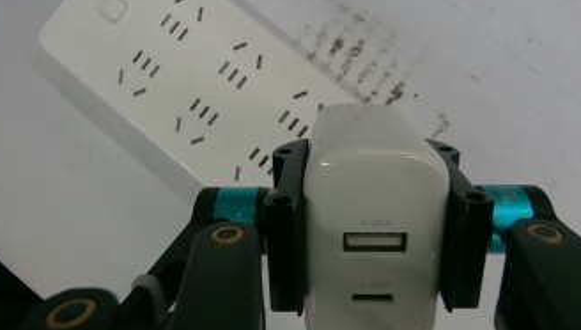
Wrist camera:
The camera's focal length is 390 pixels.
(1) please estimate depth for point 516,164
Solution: about 8 in
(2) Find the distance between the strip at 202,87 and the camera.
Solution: about 8 in
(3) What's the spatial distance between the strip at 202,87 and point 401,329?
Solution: about 6 in
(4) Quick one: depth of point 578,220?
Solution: about 8 in
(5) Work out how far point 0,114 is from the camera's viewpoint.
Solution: about 10 in
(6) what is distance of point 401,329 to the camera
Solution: about 3 in
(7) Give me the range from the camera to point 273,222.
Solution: about 3 in
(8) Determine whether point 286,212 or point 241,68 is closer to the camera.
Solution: point 286,212
